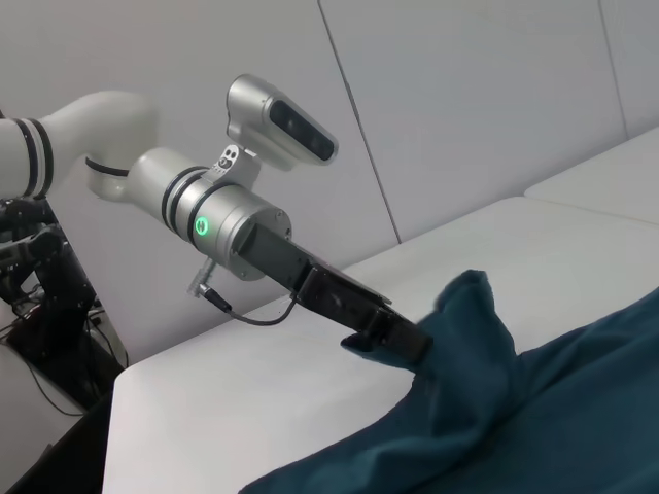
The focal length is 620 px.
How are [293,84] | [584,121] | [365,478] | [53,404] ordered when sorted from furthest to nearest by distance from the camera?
[53,404]
[584,121]
[293,84]
[365,478]

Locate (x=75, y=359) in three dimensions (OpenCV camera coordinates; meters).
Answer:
(-0.570, 0.242, 1.383)

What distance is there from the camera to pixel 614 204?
733 mm

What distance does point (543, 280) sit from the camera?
2.038ft

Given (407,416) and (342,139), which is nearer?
(407,416)

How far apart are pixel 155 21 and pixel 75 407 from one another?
39.63 inches

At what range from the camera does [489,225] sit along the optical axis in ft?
2.680

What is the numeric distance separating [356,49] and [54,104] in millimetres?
371

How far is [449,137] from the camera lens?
86.9 cm

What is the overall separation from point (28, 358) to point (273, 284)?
30.82 inches

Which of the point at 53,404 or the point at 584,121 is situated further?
the point at 53,404

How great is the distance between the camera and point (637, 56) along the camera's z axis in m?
0.913

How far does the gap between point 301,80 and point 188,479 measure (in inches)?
19.51

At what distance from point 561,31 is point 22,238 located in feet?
3.382

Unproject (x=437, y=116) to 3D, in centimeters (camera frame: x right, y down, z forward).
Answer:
(14.0, -18.2, 85.6)

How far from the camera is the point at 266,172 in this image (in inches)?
31.97

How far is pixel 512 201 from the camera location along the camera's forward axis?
0.876 m

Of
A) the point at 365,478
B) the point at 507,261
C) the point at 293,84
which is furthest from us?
the point at 293,84

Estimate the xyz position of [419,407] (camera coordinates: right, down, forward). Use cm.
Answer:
(6.0, 11.2, 44.4)

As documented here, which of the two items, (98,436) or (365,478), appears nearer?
(365,478)

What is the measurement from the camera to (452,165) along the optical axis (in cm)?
88.1

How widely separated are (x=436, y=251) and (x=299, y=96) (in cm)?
26.6

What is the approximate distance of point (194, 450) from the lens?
1.836 feet
